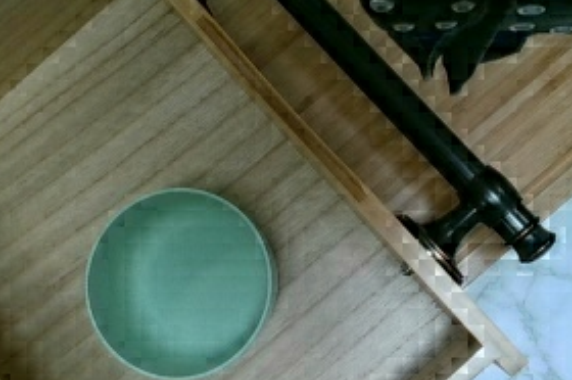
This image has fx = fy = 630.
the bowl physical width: 0.12 m
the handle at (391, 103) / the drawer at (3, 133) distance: 0.28 m
